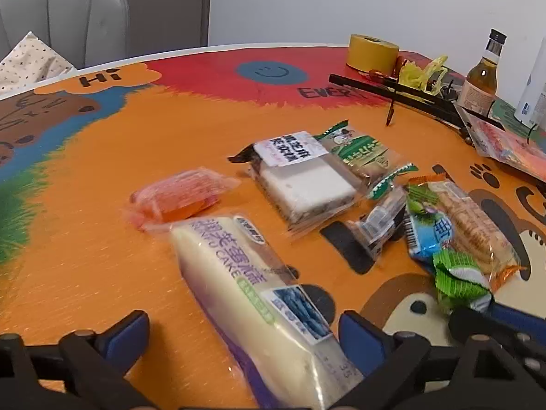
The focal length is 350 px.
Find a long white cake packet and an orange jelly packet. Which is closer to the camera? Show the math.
Long white cake packet: at (248, 295), depth ≈ 13.6 cm
Orange jelly packet: at (179, 198), depth ≈ 20.4 cm
Comparison: 13.6 < 20.4
Closer to the camera: long white cake packet
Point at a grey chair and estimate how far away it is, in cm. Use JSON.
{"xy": [50, 13], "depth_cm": 70.4}
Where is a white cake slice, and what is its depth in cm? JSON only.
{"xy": [303, 184], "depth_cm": 21.4}
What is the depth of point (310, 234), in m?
0.215
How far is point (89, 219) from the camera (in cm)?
20.9
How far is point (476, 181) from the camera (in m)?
0.289
